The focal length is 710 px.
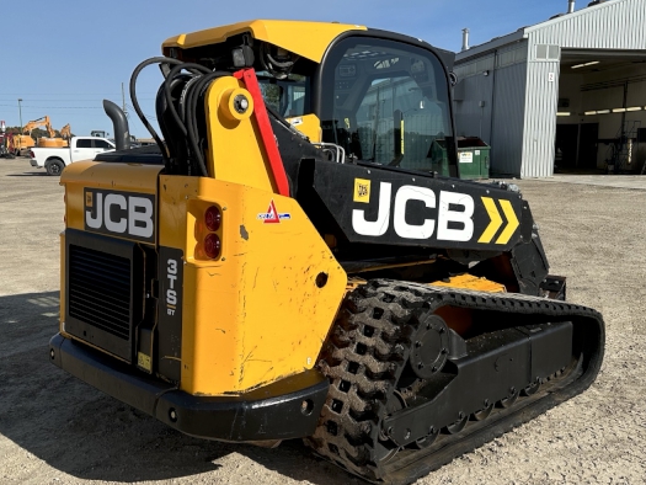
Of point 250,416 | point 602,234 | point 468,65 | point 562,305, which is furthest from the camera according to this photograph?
point 468,65

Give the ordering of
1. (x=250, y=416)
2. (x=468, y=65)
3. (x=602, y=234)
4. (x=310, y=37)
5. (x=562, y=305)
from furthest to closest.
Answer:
(x=468, y=65)
(x=602, y=234)
(x=562, y=305)
(x=310, y=37)
(x=250, y=416)

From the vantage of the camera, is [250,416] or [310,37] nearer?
[250,416]

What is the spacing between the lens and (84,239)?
149 inches

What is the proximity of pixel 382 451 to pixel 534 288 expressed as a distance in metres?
2.24

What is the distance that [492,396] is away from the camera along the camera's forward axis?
4.02 m

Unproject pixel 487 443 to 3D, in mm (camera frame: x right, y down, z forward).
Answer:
(922, 1125, 3921)

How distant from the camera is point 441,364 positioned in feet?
11.6

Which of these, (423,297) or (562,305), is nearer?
(423,297)

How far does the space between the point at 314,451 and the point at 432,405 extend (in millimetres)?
640

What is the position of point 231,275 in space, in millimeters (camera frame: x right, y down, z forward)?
(-380, 136, 2940)

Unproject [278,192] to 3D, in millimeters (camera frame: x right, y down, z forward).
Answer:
(-197, -221, 3150)

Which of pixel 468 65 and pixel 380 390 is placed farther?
pixel 468 65

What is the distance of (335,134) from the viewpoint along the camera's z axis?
12.2 feet

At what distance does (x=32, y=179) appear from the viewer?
94.8 feet

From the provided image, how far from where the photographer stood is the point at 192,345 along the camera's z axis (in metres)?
3.00

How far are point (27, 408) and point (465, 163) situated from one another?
2151cm

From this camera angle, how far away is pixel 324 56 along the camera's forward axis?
3625 millimetres

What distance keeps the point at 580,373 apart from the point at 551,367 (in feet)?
1.34

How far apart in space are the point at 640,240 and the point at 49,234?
10197 millimetres

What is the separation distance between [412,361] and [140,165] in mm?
1615

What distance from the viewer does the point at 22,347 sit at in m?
5.74

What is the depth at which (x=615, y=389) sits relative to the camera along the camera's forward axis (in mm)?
4821
